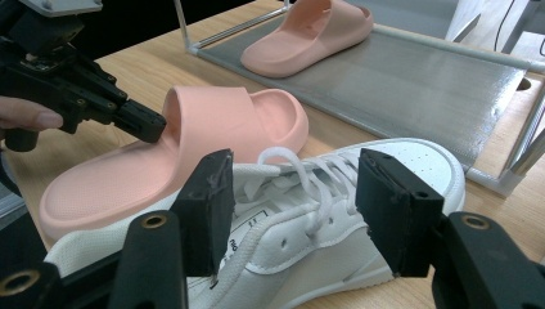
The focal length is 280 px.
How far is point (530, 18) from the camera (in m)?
1.285
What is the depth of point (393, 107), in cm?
34.1
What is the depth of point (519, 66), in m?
0.385
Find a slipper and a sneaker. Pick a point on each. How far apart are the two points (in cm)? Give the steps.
Slipper: at (220, 119), depth ~ 24.1 cm
Sneaker: at (303, 255), depth ~ 12.7 cm
Offset in the image plane ~ 9.6 cm
Depth offset = 24.1 - 12.7 = 11.4 cm
Straight-line distance = sqrt(offset in the image plane**2 + depth offset**2) = sqrt(9.6**2 + 11.4**2) = 14.9 cm
